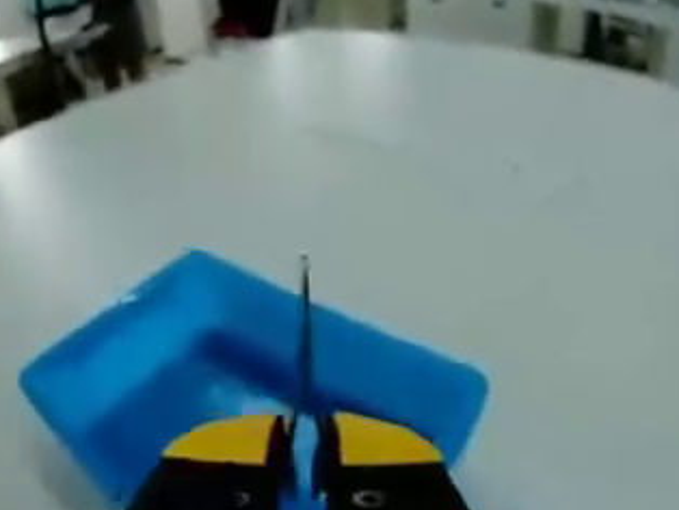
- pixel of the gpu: Gpu not visible.
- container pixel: 230,372
